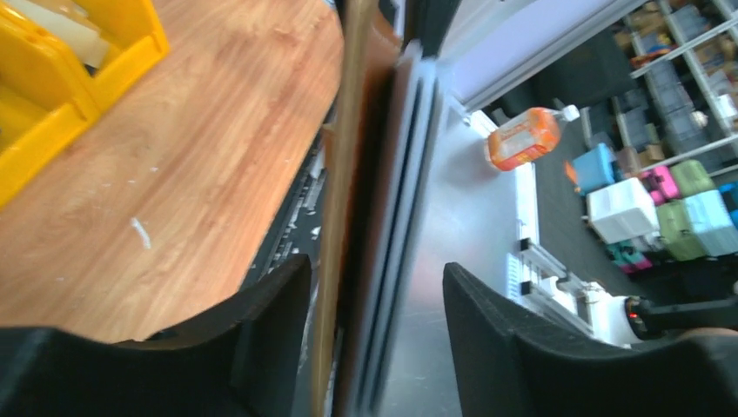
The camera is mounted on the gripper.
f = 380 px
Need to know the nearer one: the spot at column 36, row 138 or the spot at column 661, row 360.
The spot at column 661, row 360
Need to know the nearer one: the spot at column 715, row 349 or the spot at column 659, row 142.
The spot at column 715, row 349
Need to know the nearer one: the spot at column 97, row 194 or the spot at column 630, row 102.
The spot at column 97, row 194
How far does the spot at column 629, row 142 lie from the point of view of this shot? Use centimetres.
435.7 centimetres
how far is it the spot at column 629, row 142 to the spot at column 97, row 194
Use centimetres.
521.3 centimetres
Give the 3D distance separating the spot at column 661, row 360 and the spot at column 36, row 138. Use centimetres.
40.8 centimetres
